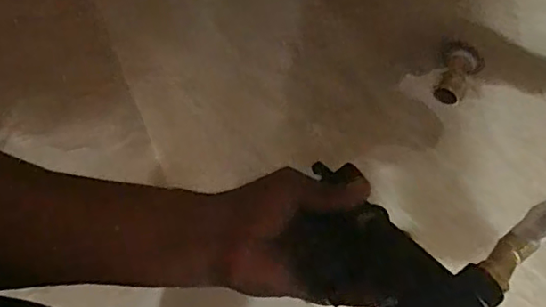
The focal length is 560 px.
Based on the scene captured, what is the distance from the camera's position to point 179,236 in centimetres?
42.5

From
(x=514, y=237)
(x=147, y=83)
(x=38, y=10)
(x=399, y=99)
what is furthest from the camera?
(x=147, y=83)

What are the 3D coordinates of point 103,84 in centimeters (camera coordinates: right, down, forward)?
(-23.7, -9.7, 77.9)

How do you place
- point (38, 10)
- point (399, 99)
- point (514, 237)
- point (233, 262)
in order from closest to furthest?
point (514, 237) → point (233, 262) → point (399, 99) → point (38, 10)

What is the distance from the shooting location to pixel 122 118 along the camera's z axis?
32.78 inches

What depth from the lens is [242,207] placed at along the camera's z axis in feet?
1.407

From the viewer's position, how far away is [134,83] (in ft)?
2.623

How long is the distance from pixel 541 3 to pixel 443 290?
0.680ft

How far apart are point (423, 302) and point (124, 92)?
1.869 ft

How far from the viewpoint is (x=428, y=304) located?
1.273 feet

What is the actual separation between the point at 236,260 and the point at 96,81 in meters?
0.443

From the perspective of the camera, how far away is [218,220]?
0.427m

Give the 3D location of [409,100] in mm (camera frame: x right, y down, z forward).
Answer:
(129, -50, 531)

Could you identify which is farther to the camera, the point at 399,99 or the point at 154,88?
the point at 154,88

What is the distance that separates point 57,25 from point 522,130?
520 mm

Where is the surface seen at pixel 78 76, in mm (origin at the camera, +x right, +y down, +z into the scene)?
(-257, -101, 734)

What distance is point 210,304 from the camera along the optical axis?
1.382 meters

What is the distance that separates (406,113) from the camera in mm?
552

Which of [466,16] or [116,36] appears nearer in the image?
[466,16]

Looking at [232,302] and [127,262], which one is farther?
[232,302]

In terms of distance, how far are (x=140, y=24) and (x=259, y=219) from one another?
1.181 ft

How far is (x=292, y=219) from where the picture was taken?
0.427m

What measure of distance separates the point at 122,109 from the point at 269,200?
1.530 ft
